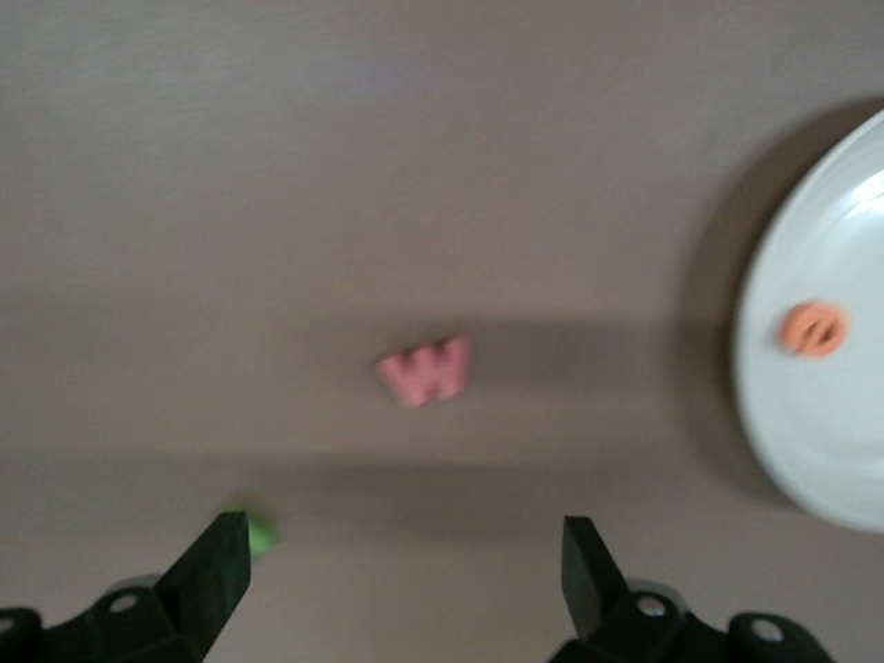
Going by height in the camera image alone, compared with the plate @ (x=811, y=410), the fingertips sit lower.
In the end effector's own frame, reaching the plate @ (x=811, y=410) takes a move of 0.182 m right, 0.014 m up and 0.084 m forward.
